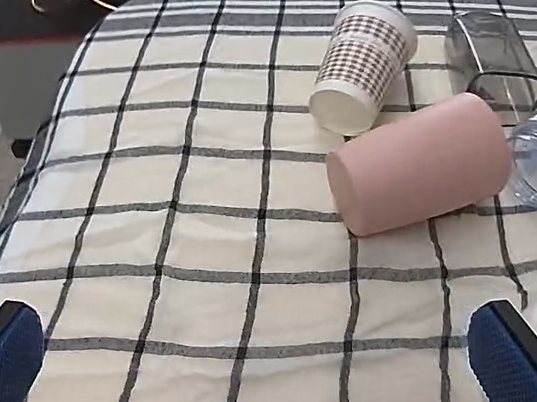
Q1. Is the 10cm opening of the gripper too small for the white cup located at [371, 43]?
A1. no

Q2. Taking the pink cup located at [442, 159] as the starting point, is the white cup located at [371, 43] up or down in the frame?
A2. up

